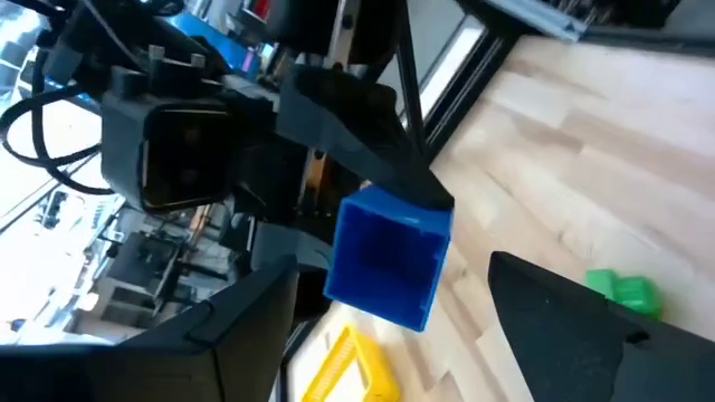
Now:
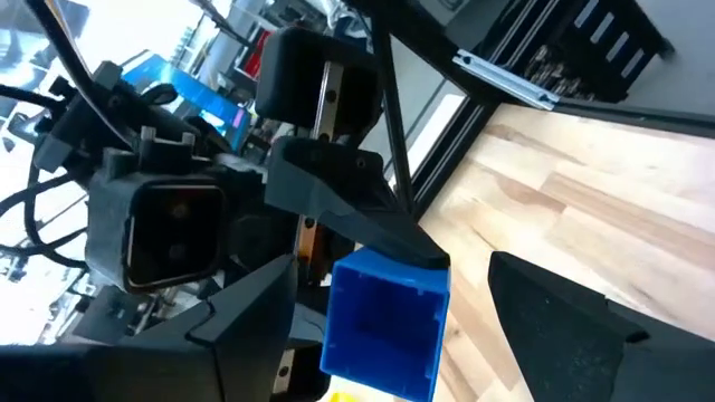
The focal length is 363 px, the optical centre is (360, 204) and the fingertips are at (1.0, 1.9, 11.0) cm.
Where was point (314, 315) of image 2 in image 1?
[319, 243]
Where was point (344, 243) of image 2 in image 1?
[353, 176]
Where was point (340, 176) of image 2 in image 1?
[351, 110]
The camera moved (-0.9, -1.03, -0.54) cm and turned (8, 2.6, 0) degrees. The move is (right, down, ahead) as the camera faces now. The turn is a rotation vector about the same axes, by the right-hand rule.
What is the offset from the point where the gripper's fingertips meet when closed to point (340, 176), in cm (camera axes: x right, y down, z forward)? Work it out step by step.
Same point in image 1: (351, 110)
Lens distortion: too large to triangulate
Depth by eye ≈ 16.2 cm
Right of the camera = (x - centre x) × depth / focal length = (340 - 360) × 16.2 / 363 = -0.9 cm
Down from the camera = (y - centre y) × depth / focal length = (176 - 204) × 16.2 / 363 = -1.2 cm
From the fingertips = (right, down, depth) - fingertips = (-0.9, -1.2, 16.2) - (1.0, 1.9, 11.0) = (-1.9, -3.1, 5.2) cm
Would the fingertips close on that exact spot? no
